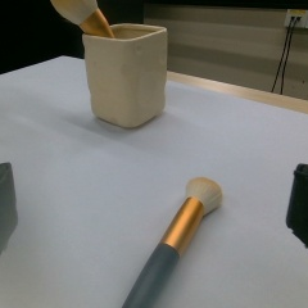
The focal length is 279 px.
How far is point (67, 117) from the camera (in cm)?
38.8
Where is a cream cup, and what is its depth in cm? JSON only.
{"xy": [126, 73], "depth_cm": 30.4}
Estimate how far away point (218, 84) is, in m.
0.521
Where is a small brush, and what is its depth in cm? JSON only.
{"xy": [178, 234], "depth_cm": 19.0}
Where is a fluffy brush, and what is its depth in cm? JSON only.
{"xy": [82, 15], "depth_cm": 30.5}
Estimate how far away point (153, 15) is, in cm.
157.4
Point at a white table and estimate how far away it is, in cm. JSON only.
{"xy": [47, 121], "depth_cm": 38.1}
